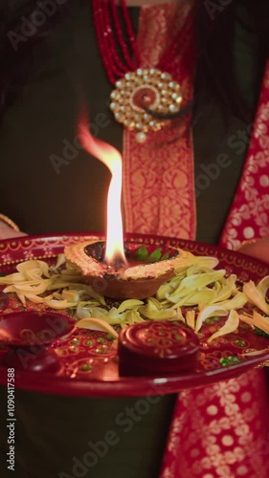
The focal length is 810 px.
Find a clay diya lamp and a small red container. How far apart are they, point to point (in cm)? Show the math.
Clay diya lamp: at (128, 272), depth ~ 53.9 cm
Small red container: at (157, 349), depth ~ 45.5 cm
Offset in the image plane ~ 4.3 cm
Depth offset = 53.9 - 45.5 = 8.4 cm
Straight-line distance = sqrt(offset in the image plane**2 + depth offset**2) = sqrt(4.3**2 + 8.4**2) = 9.4 cm
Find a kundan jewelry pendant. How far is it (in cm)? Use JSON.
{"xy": [145, 100], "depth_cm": 82.5}
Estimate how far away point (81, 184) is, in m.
0.842
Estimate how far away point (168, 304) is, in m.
0.564
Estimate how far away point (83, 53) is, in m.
0.838
